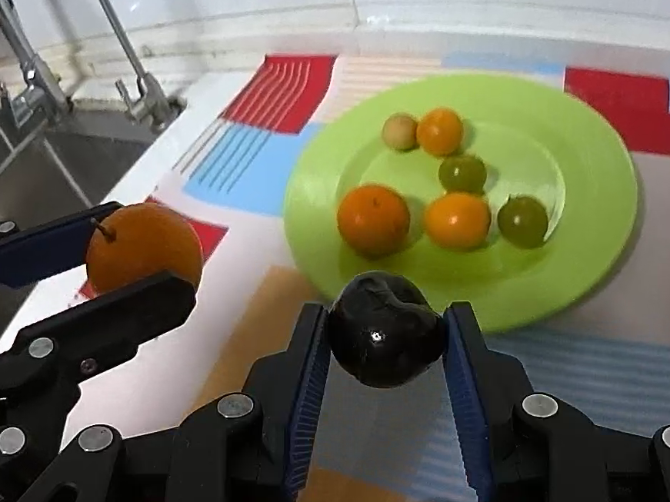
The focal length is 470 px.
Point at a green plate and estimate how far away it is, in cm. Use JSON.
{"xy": [542, 144], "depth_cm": 30.5}
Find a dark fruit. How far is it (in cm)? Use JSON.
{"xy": [385, 334], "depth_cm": 10.4}
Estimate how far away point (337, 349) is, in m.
0.110
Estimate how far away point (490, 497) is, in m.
0.064
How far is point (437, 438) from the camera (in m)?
0.195
